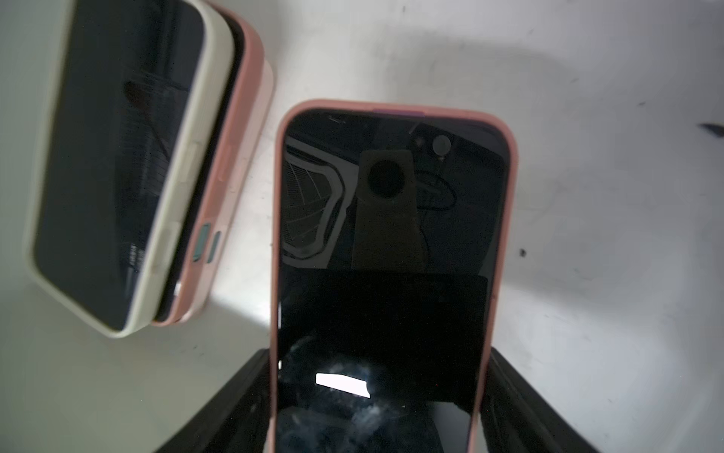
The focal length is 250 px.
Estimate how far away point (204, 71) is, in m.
0.10
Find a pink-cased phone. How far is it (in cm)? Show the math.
Pixel: (245, 112)
Edge pixels: (192, 314), (247, 23)
Size in the image = √((247 − 192)² + (314 − 23)²) = 296 px
Real size ≈ 14.1 cm
Distance = focal length × real size ÷ size in the image = 250 × 14.1 ÷ 296 = 11.9 cm
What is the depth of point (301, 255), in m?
0.08
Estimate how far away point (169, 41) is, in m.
0.10
